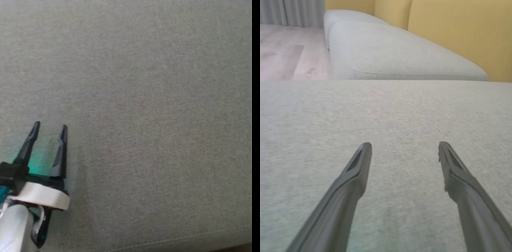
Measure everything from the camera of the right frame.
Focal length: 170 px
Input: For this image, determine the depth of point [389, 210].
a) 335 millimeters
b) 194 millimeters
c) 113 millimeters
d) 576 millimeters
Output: c
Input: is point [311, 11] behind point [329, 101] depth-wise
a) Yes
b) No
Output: a
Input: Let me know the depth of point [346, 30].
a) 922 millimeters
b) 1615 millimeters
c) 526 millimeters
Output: a
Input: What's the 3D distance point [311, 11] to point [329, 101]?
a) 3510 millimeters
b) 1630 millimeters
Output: a
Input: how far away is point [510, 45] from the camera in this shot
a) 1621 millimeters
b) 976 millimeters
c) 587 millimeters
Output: c
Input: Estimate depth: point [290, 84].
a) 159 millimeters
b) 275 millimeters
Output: b
